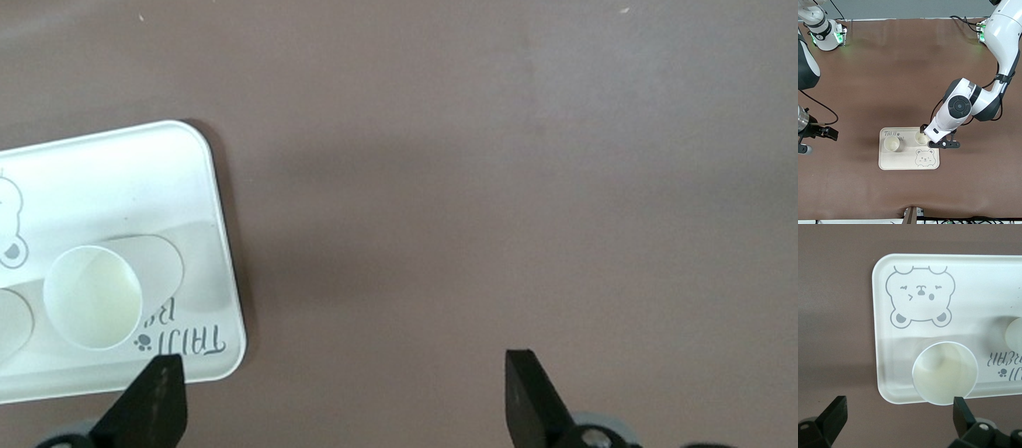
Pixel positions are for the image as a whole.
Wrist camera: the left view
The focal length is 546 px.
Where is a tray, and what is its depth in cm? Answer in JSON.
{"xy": [197, 177], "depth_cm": 44.7}
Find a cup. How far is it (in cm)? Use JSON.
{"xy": [91, 295], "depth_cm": 41.6}
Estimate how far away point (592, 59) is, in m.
0.41
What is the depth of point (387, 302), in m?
0.44
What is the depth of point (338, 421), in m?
0.45
